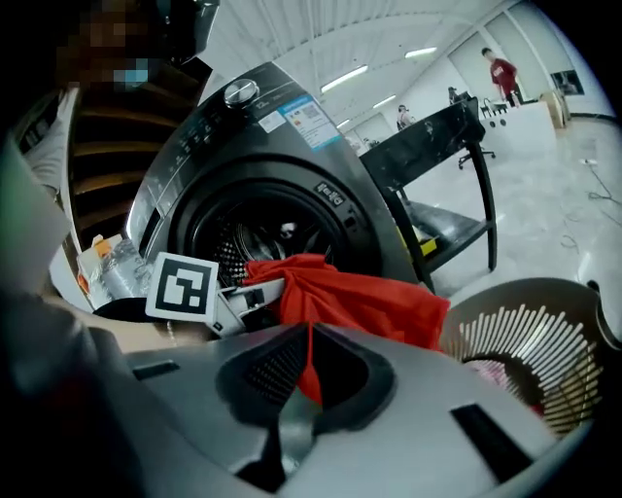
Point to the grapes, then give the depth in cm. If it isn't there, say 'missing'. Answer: missing
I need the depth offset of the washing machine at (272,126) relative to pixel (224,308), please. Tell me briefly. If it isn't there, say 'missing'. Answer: I'd say 6.8 centimeters.
